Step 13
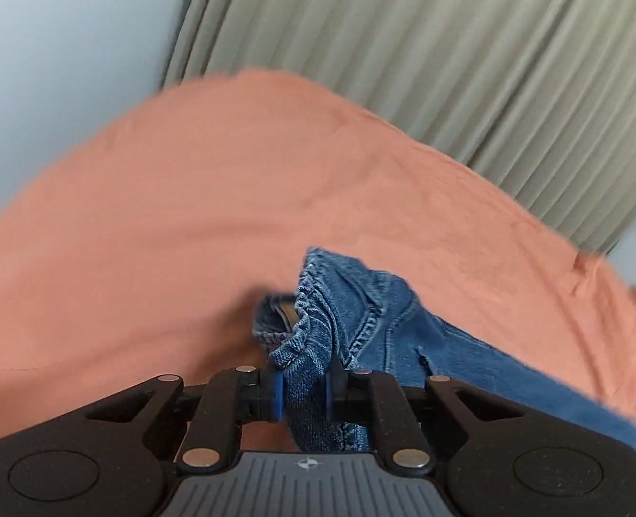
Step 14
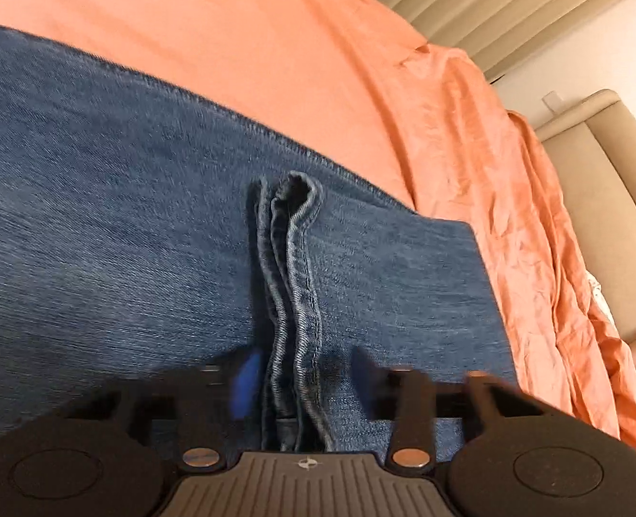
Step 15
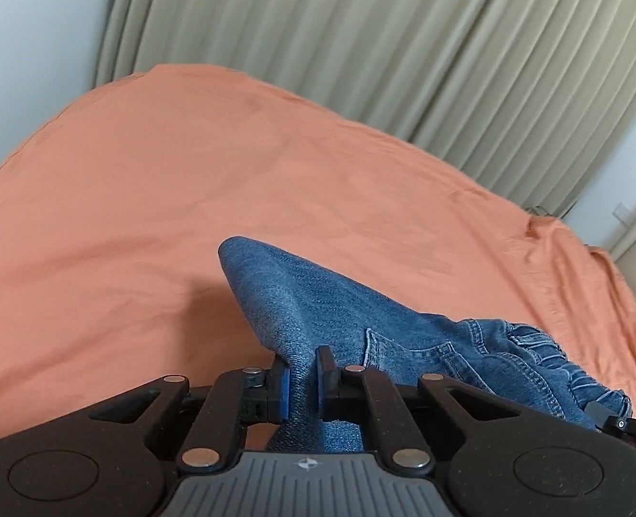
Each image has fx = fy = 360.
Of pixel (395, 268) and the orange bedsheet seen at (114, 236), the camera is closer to the orange bedsheet seen at (114, 236).
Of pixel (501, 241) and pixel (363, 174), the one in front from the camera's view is pixel (363, 174).
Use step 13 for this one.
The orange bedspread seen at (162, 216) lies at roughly 33.9 centimetres from the camera.
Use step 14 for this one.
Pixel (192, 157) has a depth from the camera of 15.8 centimetres.
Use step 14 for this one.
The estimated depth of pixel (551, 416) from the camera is 6.5 centimetres.
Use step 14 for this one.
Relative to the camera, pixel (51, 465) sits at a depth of 4.5 centimetres.
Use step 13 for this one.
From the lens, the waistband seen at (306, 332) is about 14.1 centimetres away.
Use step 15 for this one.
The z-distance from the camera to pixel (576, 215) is 149.9 centimetres.
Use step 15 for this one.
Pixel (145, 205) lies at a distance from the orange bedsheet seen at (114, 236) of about 6.0 centimetres.
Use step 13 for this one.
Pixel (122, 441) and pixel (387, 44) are 137.7 centimetres apart.
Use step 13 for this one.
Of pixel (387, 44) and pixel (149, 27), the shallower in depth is pixel (149, 27).
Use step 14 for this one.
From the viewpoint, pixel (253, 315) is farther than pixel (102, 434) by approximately 8.4 centimetres.
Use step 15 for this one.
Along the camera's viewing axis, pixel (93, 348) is 21.0 centimetres out.
